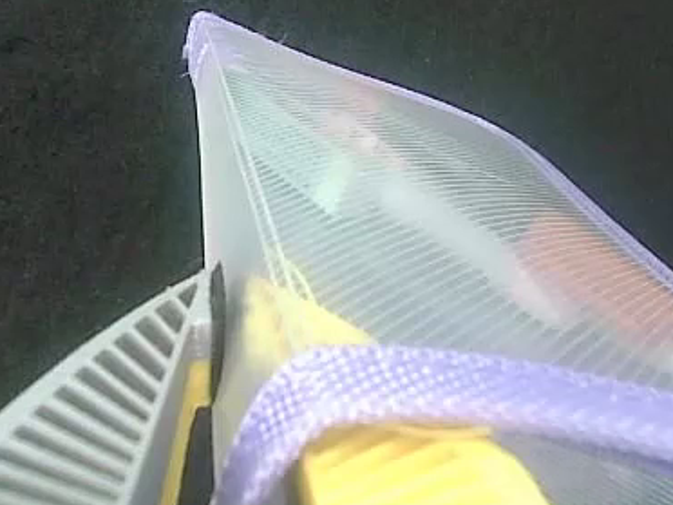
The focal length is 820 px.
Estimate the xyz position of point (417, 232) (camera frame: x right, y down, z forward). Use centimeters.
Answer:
(2.0, -0.5, 20.2)

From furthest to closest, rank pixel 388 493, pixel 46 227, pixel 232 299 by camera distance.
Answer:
pixel 46 227
pixel 232 299
pixel 388 493

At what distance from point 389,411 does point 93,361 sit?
0.128 feet

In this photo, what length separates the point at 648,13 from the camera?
31.2 centimetres

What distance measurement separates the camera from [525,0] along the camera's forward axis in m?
0.303

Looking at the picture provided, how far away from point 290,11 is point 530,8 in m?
0.091

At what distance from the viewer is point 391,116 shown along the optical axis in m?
0.248

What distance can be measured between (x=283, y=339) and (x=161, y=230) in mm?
172

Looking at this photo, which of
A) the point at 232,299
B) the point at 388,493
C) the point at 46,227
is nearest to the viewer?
the point at 388,493

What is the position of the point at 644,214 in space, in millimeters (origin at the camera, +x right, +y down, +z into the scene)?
(113, -14, 308)

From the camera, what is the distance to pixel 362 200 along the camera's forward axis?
204 mm

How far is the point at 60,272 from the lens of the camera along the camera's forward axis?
0.263 meters

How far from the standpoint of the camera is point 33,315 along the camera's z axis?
10.26 inches

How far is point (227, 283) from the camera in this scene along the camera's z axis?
13.9 cm

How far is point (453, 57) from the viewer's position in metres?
0.295

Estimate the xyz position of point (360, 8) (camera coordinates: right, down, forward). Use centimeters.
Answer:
(0.9, -8.8, 28.9)

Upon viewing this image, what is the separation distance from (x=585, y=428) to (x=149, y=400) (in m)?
0.051

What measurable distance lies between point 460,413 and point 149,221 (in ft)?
0.639

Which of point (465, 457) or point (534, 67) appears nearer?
point (465, 457)

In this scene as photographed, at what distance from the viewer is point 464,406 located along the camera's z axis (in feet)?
0.304

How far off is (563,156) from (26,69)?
0.191m

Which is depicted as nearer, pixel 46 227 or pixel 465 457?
pixel 465 457

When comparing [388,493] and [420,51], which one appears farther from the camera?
[420,51]
